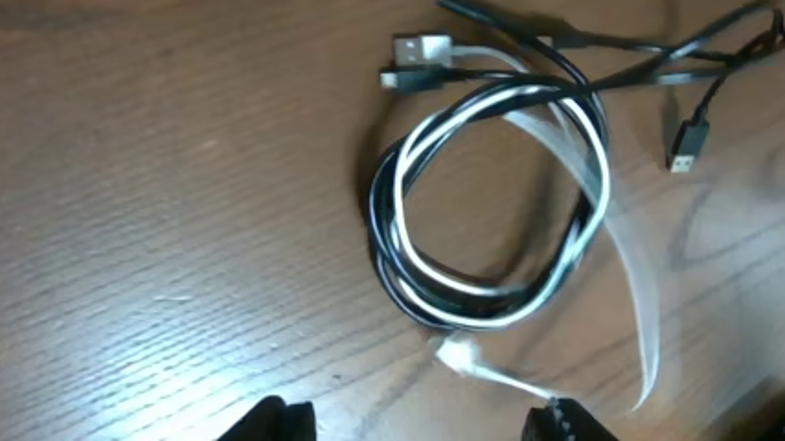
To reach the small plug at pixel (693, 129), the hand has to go right.
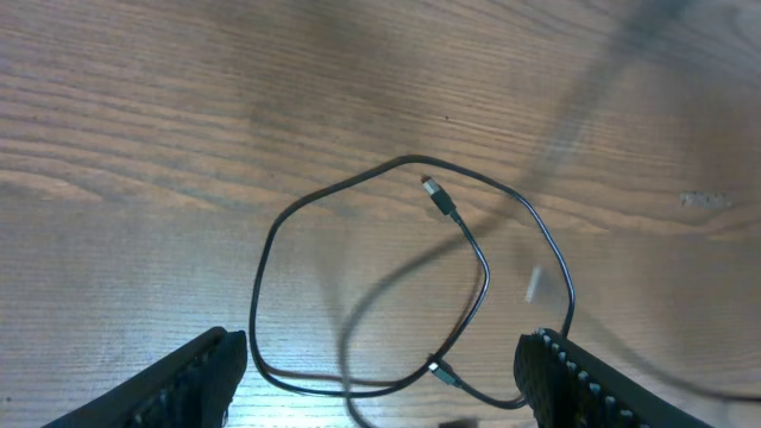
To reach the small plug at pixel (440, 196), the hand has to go right.
